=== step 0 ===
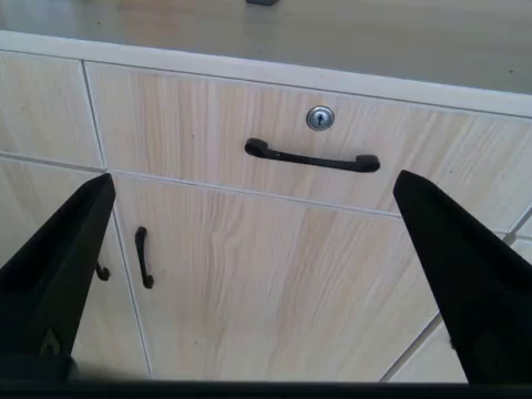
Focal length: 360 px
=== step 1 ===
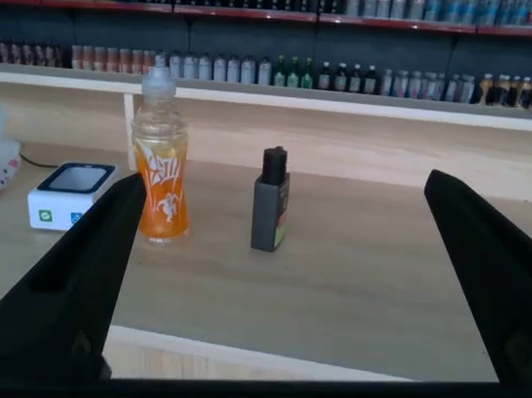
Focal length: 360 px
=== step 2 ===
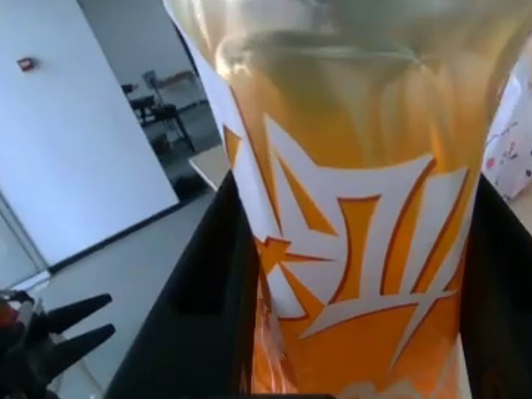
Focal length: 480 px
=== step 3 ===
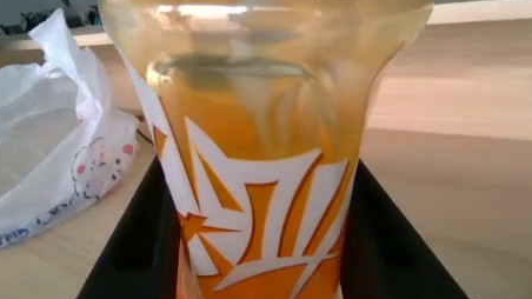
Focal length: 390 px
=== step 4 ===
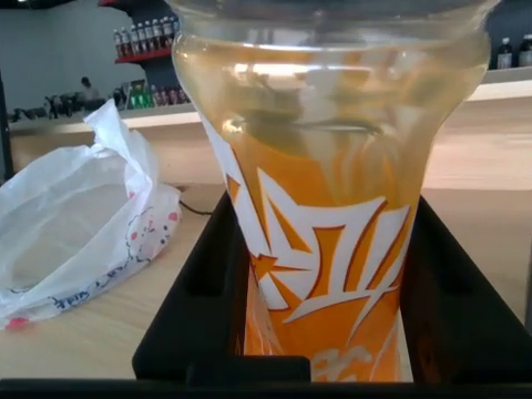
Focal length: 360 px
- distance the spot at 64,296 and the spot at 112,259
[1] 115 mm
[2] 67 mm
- 2
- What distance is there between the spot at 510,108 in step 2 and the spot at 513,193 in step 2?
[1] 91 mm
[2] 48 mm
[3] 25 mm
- 1
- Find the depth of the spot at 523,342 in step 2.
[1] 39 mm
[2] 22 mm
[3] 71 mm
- 3
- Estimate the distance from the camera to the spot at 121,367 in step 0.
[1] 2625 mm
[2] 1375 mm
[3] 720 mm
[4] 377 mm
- 3
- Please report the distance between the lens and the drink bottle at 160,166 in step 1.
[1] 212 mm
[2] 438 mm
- 2
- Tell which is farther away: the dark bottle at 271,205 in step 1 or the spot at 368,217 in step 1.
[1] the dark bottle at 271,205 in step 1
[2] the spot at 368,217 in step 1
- 2
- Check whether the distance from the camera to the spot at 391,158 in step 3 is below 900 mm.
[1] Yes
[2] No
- 1
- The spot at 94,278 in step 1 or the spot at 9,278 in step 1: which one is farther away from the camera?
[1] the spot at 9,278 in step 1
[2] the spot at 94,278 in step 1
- 1
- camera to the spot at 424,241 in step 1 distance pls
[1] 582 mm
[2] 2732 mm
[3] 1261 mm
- 1
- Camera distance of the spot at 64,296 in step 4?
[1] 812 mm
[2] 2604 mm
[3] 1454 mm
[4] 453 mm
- 4
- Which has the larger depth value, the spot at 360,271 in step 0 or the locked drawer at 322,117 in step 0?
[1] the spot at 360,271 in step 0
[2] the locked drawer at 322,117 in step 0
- 1
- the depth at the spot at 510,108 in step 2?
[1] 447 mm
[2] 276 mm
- 1
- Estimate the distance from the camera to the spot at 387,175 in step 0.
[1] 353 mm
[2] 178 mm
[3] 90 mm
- 1
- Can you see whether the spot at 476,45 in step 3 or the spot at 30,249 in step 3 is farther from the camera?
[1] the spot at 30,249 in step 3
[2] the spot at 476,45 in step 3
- 2
